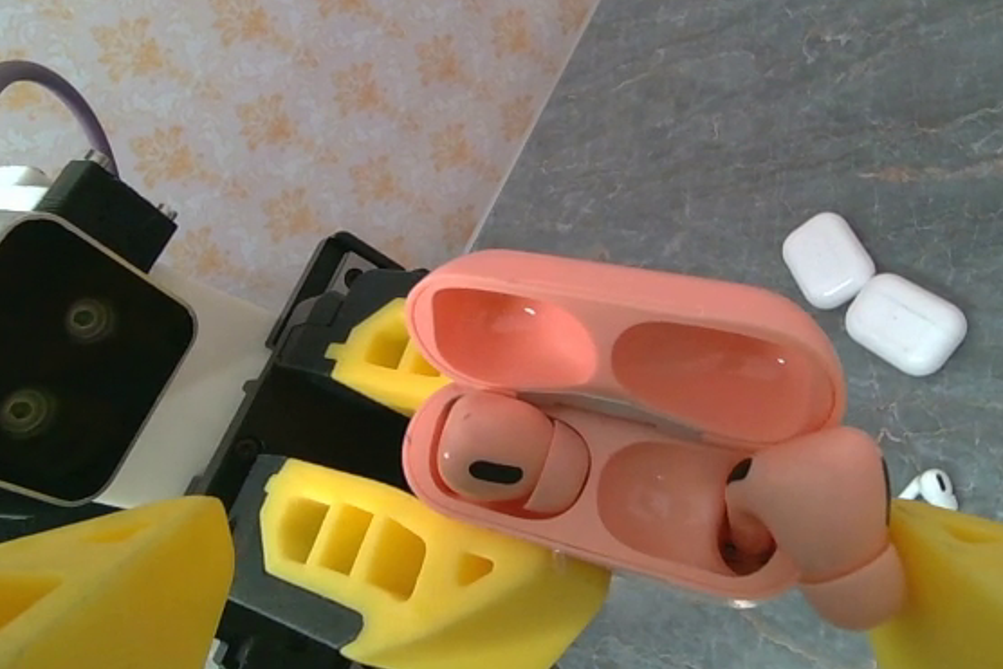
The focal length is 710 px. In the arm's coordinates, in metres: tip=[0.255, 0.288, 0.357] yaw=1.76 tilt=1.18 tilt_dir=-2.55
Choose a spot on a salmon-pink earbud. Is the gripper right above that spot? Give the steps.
Salmon-pink earbud: pixel (809, 498)
Where the gripper would land: (540, 527)
Error right in the image ~ 0.034 m
Error up in the image ~ 0.000 m
Image right, in the arm's axes = (cos(yaw), sin(yaw)) = (cos(1.76), sin(1.76)) = (-0.188, 0.982)
Image up, in the arm's axes = (-sin(yaw), cos(yaw)) = (-0.982, -0.188)
Move = error right * image right + error up * image up = 0.034 * (-0.188, 0.982) + 0.000 * (-0.982, -0.188) = (-0.006, 0.033) m
Goal = tip + move = (0.255, 0.288) + (-0.006, 0.033) = (0.249, 0.321) m
Distance to move = sqrt((-0.006)**2 + 0.033**2) = 0.034 m
Lined up (within 0.02 m)? 0.034 >= 0.02, so no
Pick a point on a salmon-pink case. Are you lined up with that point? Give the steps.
Salmon-pink case: pixel (680, 375)
Where the gripper would land: (540, 527)
Error right in the image ~ 0.025 m
Error up in the image ~ 0.015 m
Image right, in the arm's axes = (cos(yaw), sin(yaw)) = (cos(1.76), sin(1.76)) = (-0.188, 0.982)
Image up, in the arm's axes = (-sin(yaw), cos(yaw)) = (-0.982, -0.188)
Move = error right * image right + error up * image up = 0.025 * (-0.188, 0.982) + 0.015 * (-0.982, -0.188) = (-0.019, 0.022) m
Goal = tip + move = (0.255, 0.288) + (-0.019, 0.022) = (0.236, 0.310) m
Distance to move = sqrt((-0.019)**2 + 0.022**2) = 0.029 m
Lined up (within 0.02 m)? 0.029 >= 0.02, so no
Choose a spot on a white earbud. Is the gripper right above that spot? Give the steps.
White earbud: pixel (933, 485)
Where the gripper would land: (540, 527)
Error right in the image ~ -0.036 m (measured parallel to the ground, though from here the point appears right of the landing spot)
Error up in the image ~ 0.074 m
Image right, in the arm's axes = (cos(yaw), sin(yaw)) = (cos(1.76), sin(1.76)) = (-0.188, 0.982)
Image up, in the arm's axes = (-sin(yaw), cos(yaw)) = (-0.982, -0.188)
Move = error right * image right + error up * image up = -0.036 * (-0.188, 0.982) + 0.074 * (-0.982, -0.188) = (-0.066, -0.049) m
Goal = tip + move = (0.255, 0.288) + (-0.066, -0.049) = (0.189, 0.239) m
Distance to move = sqrt((-0.066)**2 + (-0.049)**2) = 0.082 m
Lined up (within 0.02 m)? 0.082 >= 0.02, so no
